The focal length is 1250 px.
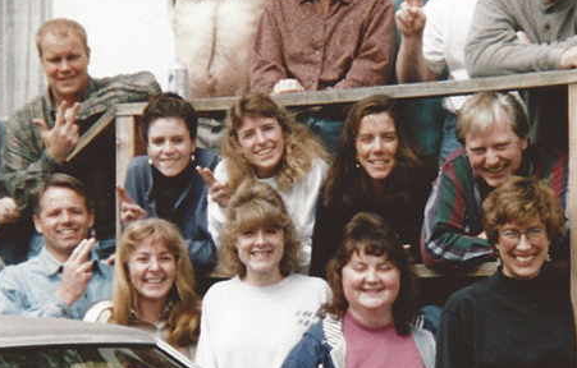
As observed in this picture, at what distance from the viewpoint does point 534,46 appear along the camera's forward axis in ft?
14.9

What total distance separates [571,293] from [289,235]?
111cm

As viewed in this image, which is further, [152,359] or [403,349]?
[403,349]

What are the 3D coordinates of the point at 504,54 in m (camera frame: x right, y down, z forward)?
(0.80, -0.48, 4.58)

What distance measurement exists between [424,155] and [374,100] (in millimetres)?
334

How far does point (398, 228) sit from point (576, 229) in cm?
76

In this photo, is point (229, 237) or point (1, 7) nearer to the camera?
point (229, 237)

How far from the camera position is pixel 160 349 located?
9.71 feet

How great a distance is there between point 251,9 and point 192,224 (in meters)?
1.29

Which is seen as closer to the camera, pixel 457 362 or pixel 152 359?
pixel 152 359

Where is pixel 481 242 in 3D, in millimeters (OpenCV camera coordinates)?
(694, 209, 4454)

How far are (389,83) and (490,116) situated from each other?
1.13 metres

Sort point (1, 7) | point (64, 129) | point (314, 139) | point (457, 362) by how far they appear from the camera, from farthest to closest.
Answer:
point (1, 7) → point (64, 129) → point (314, 139) → point (457, 362)

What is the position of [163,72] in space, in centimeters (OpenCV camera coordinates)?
(-72, -64, 730)

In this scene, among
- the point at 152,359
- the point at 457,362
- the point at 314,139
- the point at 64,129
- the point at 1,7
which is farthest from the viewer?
the point at 1,7

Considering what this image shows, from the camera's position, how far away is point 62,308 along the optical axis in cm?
530

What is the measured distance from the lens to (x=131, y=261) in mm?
4905

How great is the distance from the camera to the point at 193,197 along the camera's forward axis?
5.52 meters

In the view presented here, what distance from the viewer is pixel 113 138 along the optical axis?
6377 mm

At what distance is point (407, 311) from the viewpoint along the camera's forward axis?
4435 mm

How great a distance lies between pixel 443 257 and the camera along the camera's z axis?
454cm

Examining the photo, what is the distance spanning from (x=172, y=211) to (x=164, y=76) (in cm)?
192

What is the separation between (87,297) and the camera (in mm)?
5400
